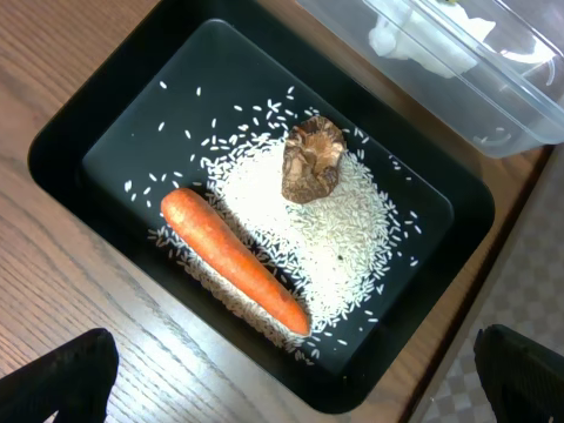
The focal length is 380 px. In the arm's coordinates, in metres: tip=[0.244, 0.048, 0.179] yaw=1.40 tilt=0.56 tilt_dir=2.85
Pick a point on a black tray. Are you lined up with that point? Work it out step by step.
Black tray: pixel (213, 45)
Going straight down, the gripper lands at: (276, 285)
Gap right in the picture ≈ -0.052 m
Gap up in the picture ≈ 0.182 m
Picture right, in the arm's axes = (cos(yaw), sin(yaw)) = (cos(1.40), sin(1.40)) = (0.170, 0.985)
Picture up, in the arm's axes = (-sin(yaw), cos(yaw)) = (-0.985, 0.170)
Move = gap right × picture right + gap up × picture up = -0.052 × (0.170, 0.985) + 0.182 × (-0.985, 0.170) = (-0.188, -0.020) m
Goal = tip + move = (0.244, 0.048) + (-0.188, -0.020) = (0.056, 0.028) m
Distance to move = √((-0.188)² + (-0.020)²) = 0.189 m
Lined up (within 0.02 m)? 0.189 ≥ 0.02, so no
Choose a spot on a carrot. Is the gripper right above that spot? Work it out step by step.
Carrot: pixel (192, 216)
Going straight down, the gripper lands at: (276, 285)
Gap right in the picture ≈ -0.057 m
Gap up in the picture ≈ 0.046 m
Picture right, in the arm's axes = (cos(yaw), sin(yaw)) = (cos(1.40), sin(1.40)) = (0.170, 0.985)
Picture up, in the arm's axes = (-sin(yaw), cos(yaw)) = (-0.985, 0.170)
Move = gap right × picture right + gap up × picture up = -0.057 × (0.170, 0.985) + 0.046 × (-0.985, 0.170) = (-0.055, -0.048) m
Goal = tip + move = (0.244, 0.048) + (-0.055, -0.048) = (0.189, 0.000) m
Distance to move = √((-0.055)² + (-0.048)²) = 0.073 m
Lined up (within 0.02 m)? 0.073 ≥ 0.02, so no
